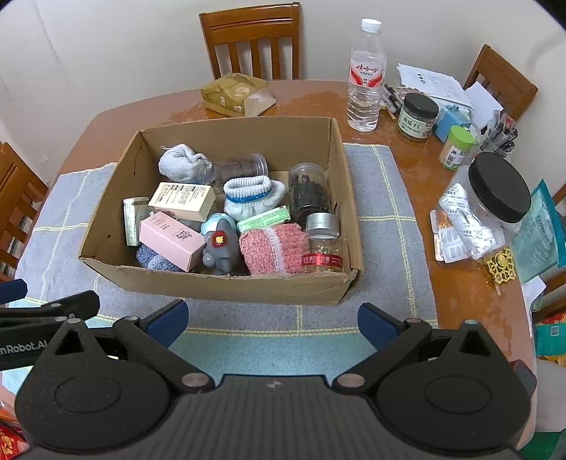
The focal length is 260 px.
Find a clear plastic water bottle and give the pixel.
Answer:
[365, 74]

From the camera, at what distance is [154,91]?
3.355ft

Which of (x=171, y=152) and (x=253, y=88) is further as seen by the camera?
(x=253, y=88)

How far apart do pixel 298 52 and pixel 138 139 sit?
862 millimetres

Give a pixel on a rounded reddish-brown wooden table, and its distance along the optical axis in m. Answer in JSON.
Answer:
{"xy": [311, 103], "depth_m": 0.507}

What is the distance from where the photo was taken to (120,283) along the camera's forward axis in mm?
286

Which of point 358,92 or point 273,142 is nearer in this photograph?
point 273,142

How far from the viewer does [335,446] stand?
0.036 metres

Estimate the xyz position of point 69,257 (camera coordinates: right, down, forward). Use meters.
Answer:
(-0.353, 0.025, 0.354)

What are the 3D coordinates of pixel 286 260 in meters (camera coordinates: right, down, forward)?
(0.015, 0.019, 0.296)

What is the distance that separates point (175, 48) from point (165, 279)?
3.611ft

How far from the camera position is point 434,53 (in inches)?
31.12

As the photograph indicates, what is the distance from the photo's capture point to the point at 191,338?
11.52 inches

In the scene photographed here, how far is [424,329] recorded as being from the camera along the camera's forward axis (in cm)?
7.9

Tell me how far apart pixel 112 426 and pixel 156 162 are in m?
0.424

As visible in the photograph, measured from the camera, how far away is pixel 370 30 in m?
0.282

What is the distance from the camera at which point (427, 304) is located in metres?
0.288

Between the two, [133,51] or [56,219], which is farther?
[133,51]

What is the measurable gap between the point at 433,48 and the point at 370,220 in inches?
43.47
